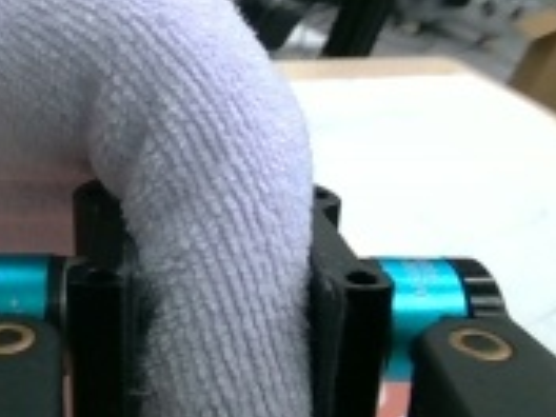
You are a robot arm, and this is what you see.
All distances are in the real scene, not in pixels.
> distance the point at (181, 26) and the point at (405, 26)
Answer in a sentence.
Measured in 3D, the distance from the point at (181, 26) to the point at (405, 26) is 350.0 centimetres.
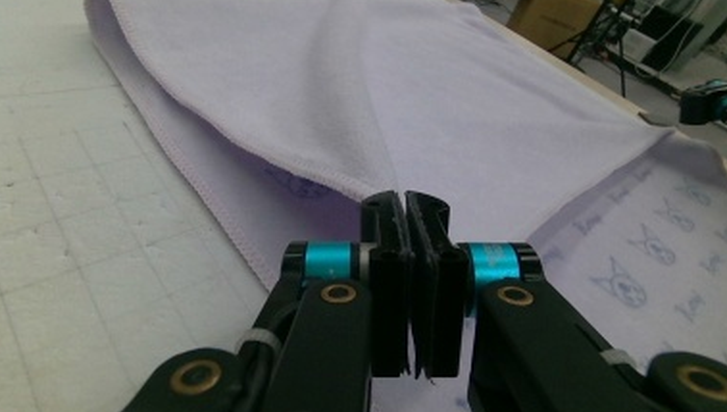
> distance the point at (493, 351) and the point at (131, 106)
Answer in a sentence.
Measured in 3D, the distance from the point at (493, 351) to the point at (131, 106) is 19.9 centimetres.
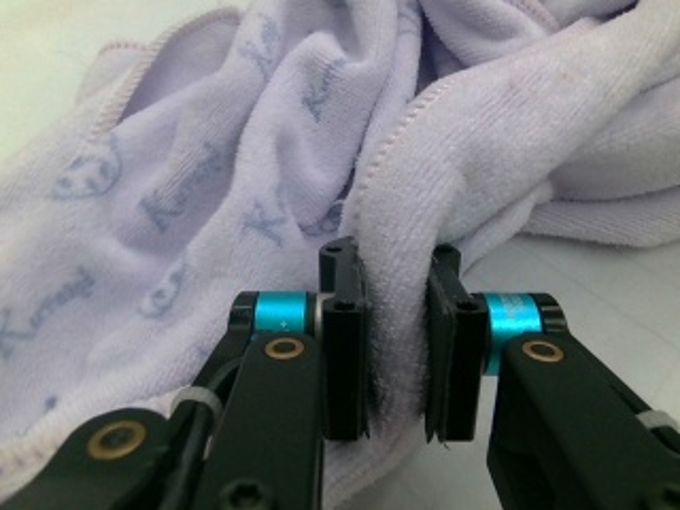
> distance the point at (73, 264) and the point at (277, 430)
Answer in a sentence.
Measured in 3D, the distance from the point at (73, 264) to the point at (277, 430) is 6.6 centimetres.
